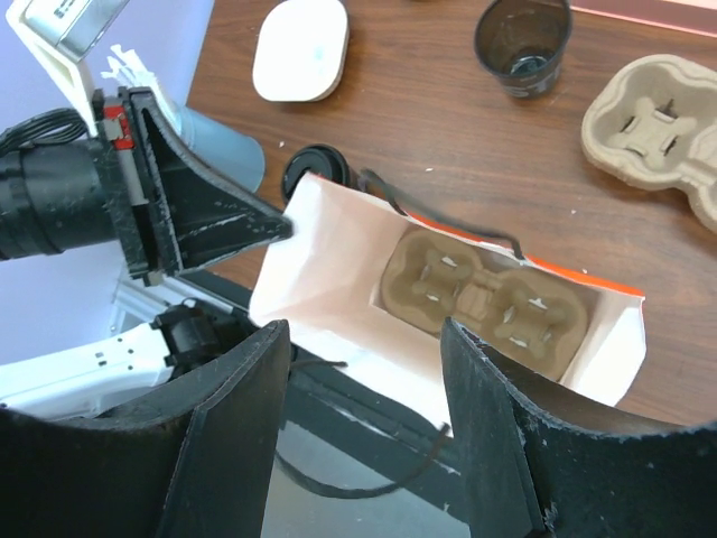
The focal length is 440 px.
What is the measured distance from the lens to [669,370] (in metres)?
0.426

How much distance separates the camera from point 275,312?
0.302m

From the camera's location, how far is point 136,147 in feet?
0.714

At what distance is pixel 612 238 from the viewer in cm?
45.5

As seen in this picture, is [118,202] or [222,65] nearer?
[118,202]

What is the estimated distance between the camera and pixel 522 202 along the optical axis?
495mm

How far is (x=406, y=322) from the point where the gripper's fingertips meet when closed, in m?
0.361

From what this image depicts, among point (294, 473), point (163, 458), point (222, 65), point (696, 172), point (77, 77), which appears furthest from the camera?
point (222, 65)

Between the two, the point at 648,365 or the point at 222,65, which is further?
the point at 222,65

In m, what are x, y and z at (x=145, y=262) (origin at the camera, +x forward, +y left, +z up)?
(0.240, 0.122, 0.007)

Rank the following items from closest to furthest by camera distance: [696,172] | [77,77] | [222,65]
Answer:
[77,77], [696,172], [222,65]

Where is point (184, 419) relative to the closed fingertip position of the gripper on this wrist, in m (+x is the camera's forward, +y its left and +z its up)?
(-0.079, 0.028, -0.005)

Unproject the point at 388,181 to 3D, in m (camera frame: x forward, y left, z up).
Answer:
(0.569, -0.027, 0.122)

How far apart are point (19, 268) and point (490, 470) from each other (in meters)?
0.767

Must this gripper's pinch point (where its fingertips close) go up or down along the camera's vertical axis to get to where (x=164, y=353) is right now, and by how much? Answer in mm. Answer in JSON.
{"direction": "down", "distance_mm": 70}

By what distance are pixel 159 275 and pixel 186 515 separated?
0.667 ft

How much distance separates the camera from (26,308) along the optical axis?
66.2 centimetres

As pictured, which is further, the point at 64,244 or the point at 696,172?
the point at 696,172

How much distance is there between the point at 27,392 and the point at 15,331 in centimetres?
33.1

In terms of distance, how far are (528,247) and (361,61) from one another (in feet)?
1.107

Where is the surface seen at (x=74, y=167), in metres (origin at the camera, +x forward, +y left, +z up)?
(0.222, 0.150, 0.055)

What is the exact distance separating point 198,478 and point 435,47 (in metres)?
0.588

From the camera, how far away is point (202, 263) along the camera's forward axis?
27.1cm

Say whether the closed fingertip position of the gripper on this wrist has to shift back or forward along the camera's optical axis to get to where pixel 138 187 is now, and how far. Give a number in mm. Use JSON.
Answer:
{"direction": "forward", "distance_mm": 78}

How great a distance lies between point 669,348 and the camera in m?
0.427

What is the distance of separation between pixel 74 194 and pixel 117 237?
0.030m

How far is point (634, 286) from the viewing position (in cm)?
44.4
